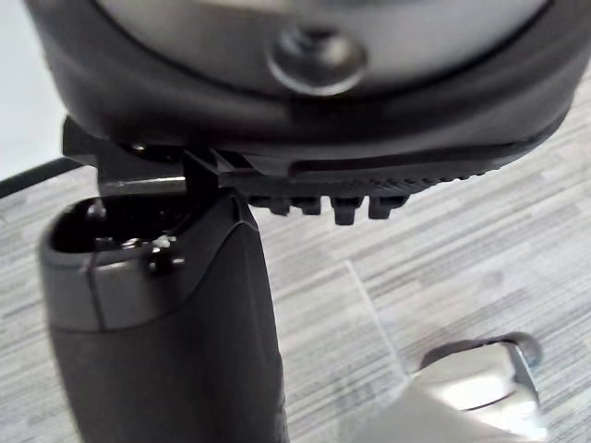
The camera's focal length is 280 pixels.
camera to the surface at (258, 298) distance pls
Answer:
0.073 m
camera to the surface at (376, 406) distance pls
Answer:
0.540 m
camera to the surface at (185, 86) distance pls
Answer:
0.048 m
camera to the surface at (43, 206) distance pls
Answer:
0.725 m
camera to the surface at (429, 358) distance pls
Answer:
0.549 m
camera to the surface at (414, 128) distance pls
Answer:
0.055 m
